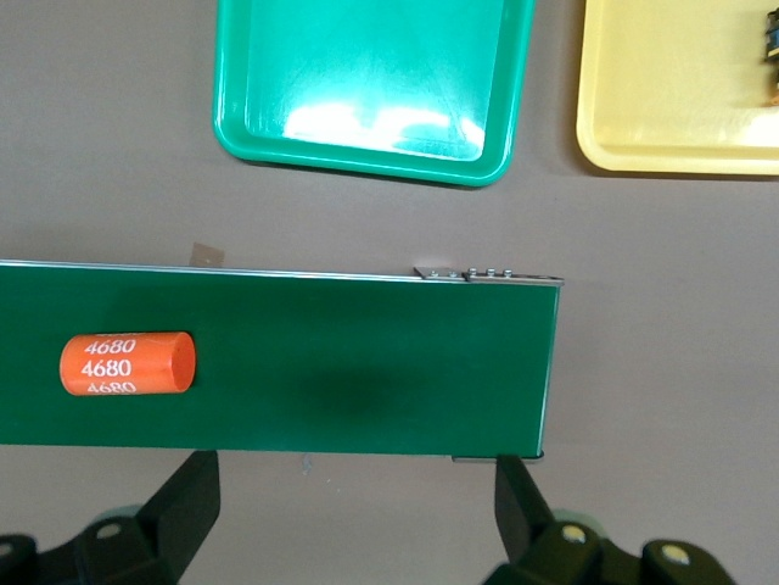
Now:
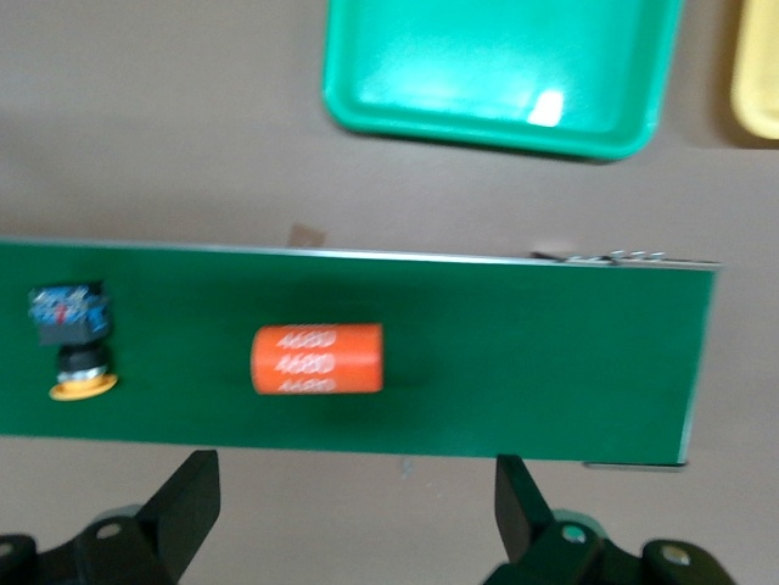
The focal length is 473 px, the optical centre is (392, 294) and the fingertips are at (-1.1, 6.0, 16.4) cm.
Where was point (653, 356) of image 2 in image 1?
[507, 361]
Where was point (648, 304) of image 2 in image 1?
[500, 315]
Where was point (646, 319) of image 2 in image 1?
[500, 329]
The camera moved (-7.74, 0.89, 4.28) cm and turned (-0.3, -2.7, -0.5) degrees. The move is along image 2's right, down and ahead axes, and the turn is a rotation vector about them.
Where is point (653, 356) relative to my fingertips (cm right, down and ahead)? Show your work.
In image 1: (507, 361)
Lens distortion: small
Without the rotation = (507, 361) rotated by (0.3, 2.7, 0.5) degrees = (530, 360)
Parallax in x = 530 - 653 = -123 px
Pixels from centre = 530 - 392 = 138 px
Depth = (focal length × move right - pixels from centre × move ahead) / parallax = (473 × (-7.74) - 138 × 4.28) / (-123) = (-3661.02 - 590.64) / (-123) = -4251.66 / (-123) = 34.6 cm
Right of the camera = (x - centre x) × depth / focal length = (653 - 392) × 34.6 / 473 = 19.1 cm
Down from the camera = (y - centre y) × depth / focal length = (356 - 294) × 34.6 / 473 = 4.5 cm
From the fingertips = (right, down, depth) - fingertips = (19.1, 4.5, 34.6) - (-1.1, 6.0, 16.4) = (20.2, -1.5, 18.2) cm
If I closed now, would that point be between the fingertips? no
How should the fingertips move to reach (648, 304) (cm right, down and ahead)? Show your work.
In image 1: (500, 315)
Lens distortion: small
Without the rotation = (500, 315) rotated by (0.3, 2.7, 0.5) degrees = (524, 314)
Parallax in x = 524 - 648 = -124 px
Pixels from centre = 524 - 392 = 132 px
Depth = (focal length × move right - pixels from centre × move ahead) / parallax = (473 × (-7.74) - 132 × 4.28) / (-124) = (-3661.02 - 564.96) / (-124) = -4225.98 / (-124) = 34.1 cm
Right of the camera = (x - centre x) × depth / focal length = (648 - 392) × 34.1 / 473 = 18.5 cm
Down from the camera = (y - centre y) × depth / focal length = (304 - 294) × 34.1 / 473 = 0.7 cm
From the fingertips = (right, down, depth) - fingertips = (18.5, 0.7, 34.1) - (-1.1, 6.0, 16.4) = (19.6, -5.3, 17.7) cm
If I closed now, would that point be between the fingertips? no
